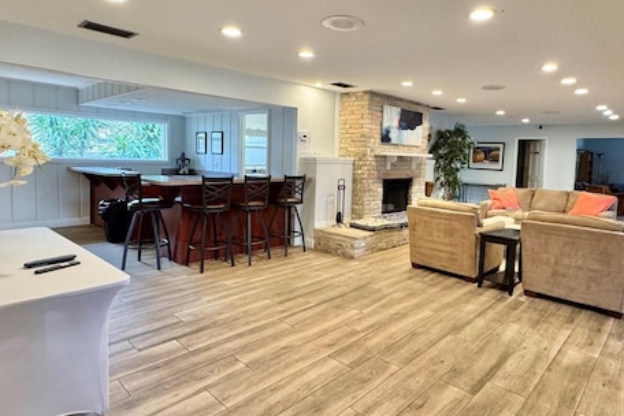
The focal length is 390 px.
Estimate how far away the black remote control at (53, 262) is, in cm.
185.2
